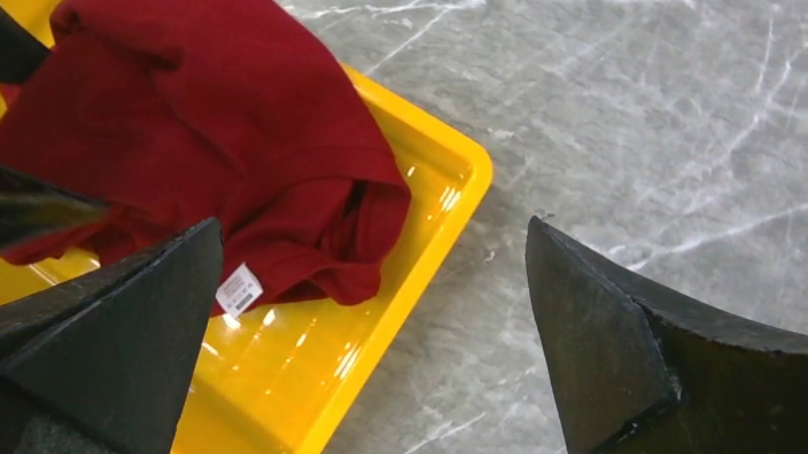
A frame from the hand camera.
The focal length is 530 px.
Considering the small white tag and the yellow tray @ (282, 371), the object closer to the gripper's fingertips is the small white tag.
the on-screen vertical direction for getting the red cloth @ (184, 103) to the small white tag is down
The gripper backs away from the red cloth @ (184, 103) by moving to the right.
